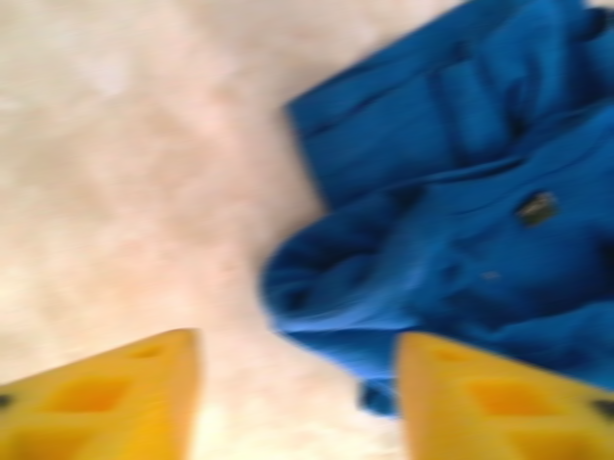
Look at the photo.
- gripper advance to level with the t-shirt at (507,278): 0.102 m
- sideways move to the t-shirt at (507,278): right: 0.099 m
